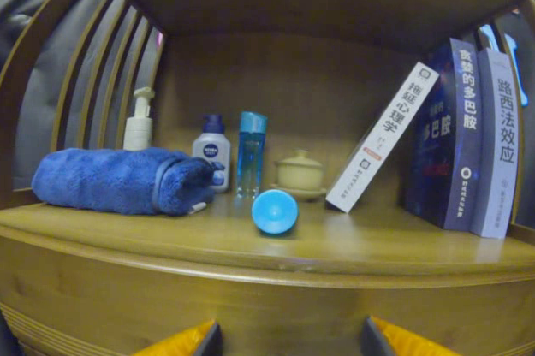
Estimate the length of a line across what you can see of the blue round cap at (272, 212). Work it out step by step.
Physical size ≈ 3.1 cm
Endpoints: (251, 212), (298, 212)
Size in pixels = 298 - 251 = 47 px
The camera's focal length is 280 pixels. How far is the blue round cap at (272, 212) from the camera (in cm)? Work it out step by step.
Distance = focal length × physical size / size in pixels = 280 × 3.1 / 47 = 18.5 cm
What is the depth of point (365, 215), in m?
0.34
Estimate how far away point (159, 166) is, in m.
0.22
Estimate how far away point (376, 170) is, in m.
0.32
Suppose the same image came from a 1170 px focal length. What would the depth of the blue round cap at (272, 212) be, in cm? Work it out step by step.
Distance = focal length × physical size / size in pixels = 1170 × 3.1 / 47 = 77.2 cm
